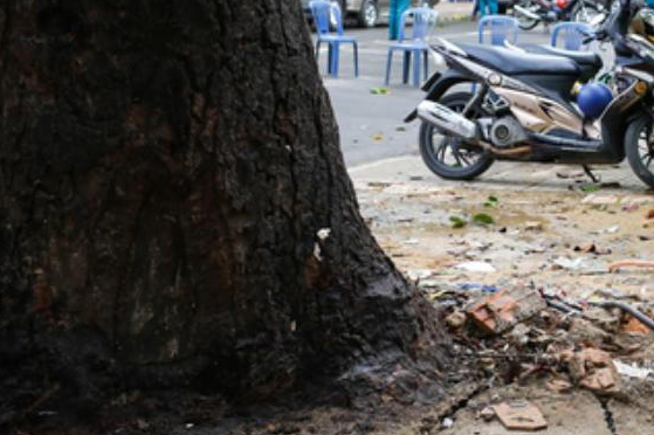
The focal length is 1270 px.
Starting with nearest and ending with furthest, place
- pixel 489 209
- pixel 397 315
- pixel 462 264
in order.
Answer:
pixel 397 315, pixel 462 264, pixel 489 209

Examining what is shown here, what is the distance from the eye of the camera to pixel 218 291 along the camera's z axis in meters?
3.85

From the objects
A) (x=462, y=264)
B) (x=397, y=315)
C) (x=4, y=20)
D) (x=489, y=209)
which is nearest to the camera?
(x=4, y=20)

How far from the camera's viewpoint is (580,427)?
3.89 m

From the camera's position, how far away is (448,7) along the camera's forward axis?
34.8m

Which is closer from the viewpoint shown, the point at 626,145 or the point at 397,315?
the point at 397,315

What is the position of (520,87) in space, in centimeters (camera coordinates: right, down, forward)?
(141, -95, 920)

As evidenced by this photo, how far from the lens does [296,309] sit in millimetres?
4001

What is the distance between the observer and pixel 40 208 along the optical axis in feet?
12.0

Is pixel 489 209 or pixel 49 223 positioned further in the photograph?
pixel 489 209

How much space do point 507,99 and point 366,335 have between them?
5.38 metres

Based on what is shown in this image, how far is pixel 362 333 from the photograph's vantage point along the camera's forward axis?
4128 mm

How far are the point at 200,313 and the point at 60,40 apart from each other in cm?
89

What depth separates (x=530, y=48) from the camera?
32.1ft

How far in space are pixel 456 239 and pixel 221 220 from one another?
378cm

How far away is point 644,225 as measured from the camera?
7.74 m

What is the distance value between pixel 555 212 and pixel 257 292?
15.7 ft

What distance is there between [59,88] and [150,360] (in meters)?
0.83

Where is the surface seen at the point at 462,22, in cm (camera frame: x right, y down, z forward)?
(321, -462, 3004)

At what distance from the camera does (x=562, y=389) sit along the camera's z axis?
418 cm

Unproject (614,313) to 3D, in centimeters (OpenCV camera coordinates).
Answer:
(111, 37, 484)

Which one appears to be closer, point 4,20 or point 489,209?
point 4,20

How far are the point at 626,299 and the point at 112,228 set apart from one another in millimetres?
2540
